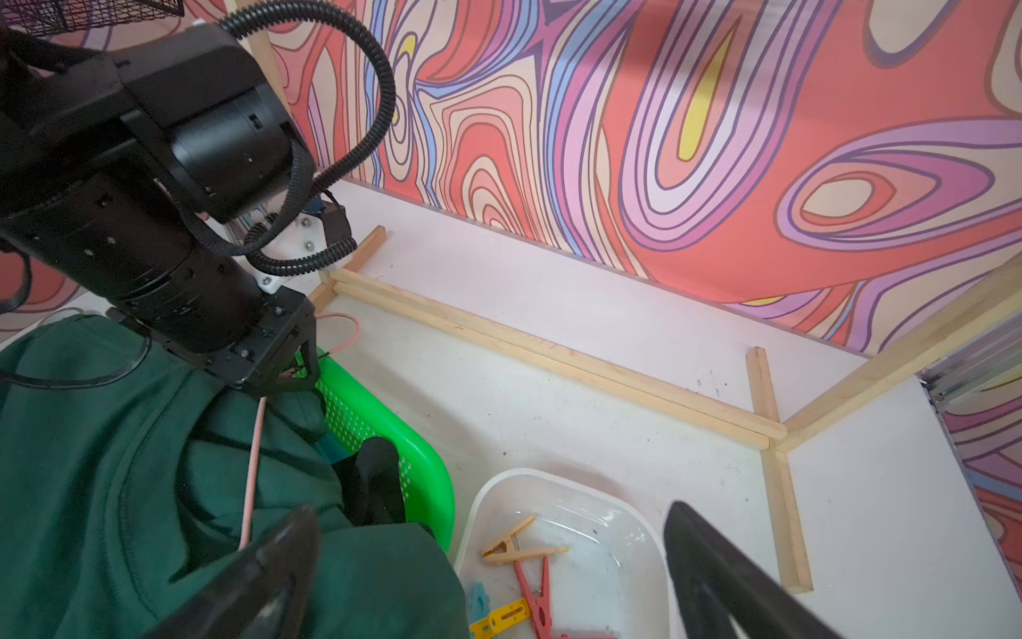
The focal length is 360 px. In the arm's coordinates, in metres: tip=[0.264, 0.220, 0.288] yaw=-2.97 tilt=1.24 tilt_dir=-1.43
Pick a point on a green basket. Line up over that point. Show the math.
Green basket: pixel (360, 418)
Spot straight below the gripper: (469, 637)
Offset right in the image ~ -0.107 m
Offset up in the image ~ 0.132 m
Image right, in the arm's axes = (cos(yaw), sin(yaw)) = (cos(-2.97), sin(-2.97)) = (-0.985, -0.171)
Image up, in the arm's axes = (-sin(yaw), cos(yaw)) = (0.171, -0.985)
Move = offset right * image right + offset up * image up = -0.107 * (-0.985, -0.171) + 0.132 * (0.171, -0.985) = (0.128, -0.112) m
Goal = tip + move = (0.264, 0.220) + (0.128, -0.112) = (0.392, 0.108) m
Distance to move = sqrt(0.128**2 + (-0.112)**2) = 0.170 m
Already lined up (within 0.02 m)? 0.170 >= 0.02, so no
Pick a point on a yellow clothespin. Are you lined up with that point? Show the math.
Yellow clothespin: pixel (509, 615)
Spot straight below the gripper: (469, 637)
Offset right in the image ~ 0.033 m
Offset up in the image ~ 0.013 m
Image right, in the arm's axes = (cos(yaw), sin(yaw)) = (cos(-2.97), sin(-2.97)) = (-0.985, -0.171)
Image up, in the arm's axes = (-sin(yaw), cos(yaw)) = (0.171, -0.985)
Move = offset right * image right + offset up * image up = 0.033 * (-0.985, -0.171) + 0.013 * (0.171, -0.985) = (-0.030, -0.018) m
Goal = tip + move = (0.264, 0.220) + (-0.030, -0.018) = (0.234, 0.202) m
Distance to move = sqrt((-0.030)**2 + (-0.018)**2) = 0.035 m
Lined up (within 0.02 m)? 0.035 >= 0.02, so no
